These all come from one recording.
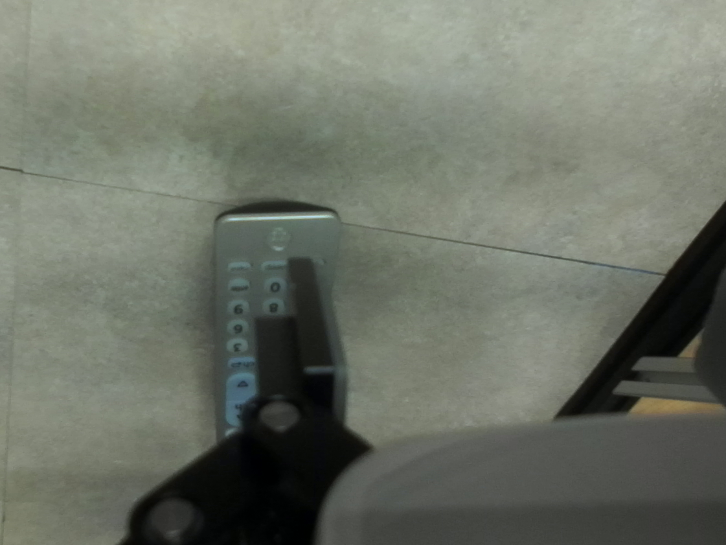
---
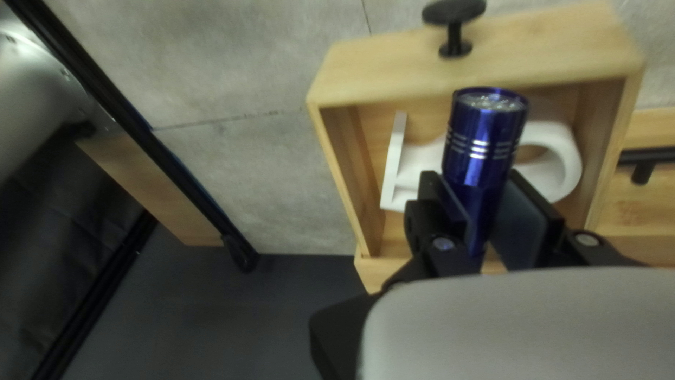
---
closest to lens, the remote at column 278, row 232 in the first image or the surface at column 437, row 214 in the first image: the remote at column 278, row 232 in the first image
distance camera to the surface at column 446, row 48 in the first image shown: 258 mm
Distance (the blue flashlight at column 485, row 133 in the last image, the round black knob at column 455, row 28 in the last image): 80 mm
